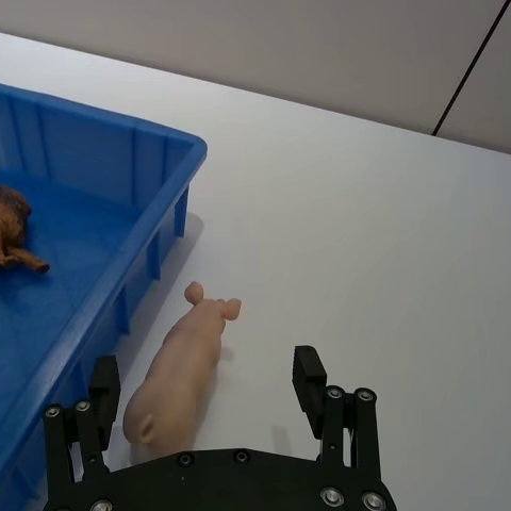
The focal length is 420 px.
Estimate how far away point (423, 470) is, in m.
0.215
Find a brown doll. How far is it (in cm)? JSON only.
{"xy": [161, 414], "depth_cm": 17.0}
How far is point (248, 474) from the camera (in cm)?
10.8
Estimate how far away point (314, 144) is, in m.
0.434
